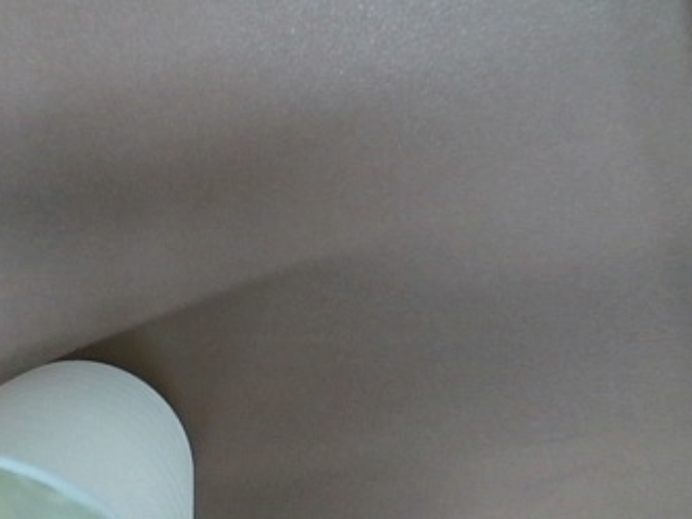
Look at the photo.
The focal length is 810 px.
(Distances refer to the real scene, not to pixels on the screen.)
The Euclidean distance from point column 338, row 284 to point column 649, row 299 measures 74 millimeters.
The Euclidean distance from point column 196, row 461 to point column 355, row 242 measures 70 millimeters.
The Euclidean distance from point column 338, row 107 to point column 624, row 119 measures 64 millimeters.
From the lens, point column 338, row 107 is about 187 millimeters away.
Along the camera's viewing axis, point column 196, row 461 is 204 millimeters out.
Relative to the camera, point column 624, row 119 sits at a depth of 193 millimeters.
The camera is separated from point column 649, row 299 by 203 millimeters.
